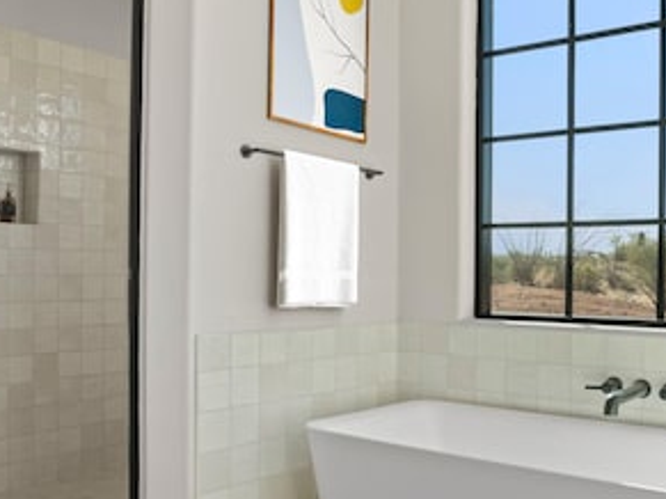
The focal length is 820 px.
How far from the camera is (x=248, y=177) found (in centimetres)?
285

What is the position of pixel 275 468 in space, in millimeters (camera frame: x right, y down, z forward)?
(-201, 777, 2898)

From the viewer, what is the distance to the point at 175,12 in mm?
2650

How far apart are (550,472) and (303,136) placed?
5.08 feet

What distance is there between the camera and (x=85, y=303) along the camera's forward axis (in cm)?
418

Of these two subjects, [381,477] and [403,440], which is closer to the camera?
[381,477]

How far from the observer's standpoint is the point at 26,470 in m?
3.91

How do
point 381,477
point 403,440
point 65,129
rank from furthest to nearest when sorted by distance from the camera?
point 65,129 > point 403,440 > point 381,477

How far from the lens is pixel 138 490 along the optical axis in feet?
8.63

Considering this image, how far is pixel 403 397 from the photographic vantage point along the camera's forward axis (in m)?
3.46

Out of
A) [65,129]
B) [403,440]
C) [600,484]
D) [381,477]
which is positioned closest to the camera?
[600,484]

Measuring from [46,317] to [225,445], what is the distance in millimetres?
1690

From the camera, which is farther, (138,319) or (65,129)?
(65,129)

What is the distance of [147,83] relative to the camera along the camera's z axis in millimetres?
2645

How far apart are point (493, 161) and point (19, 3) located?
7.69 feet

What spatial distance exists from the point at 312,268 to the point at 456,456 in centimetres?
93

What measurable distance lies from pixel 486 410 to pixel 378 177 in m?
1.05

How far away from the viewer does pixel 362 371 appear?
3.29m

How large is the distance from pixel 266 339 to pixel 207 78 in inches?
35.3

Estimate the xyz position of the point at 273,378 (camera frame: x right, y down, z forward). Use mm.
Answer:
(-207, 458, 2893)

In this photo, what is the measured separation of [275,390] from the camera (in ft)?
9.52

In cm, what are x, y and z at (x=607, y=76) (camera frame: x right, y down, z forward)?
(103, -65, 308)

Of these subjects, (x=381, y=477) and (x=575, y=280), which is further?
(x=575, y=280)
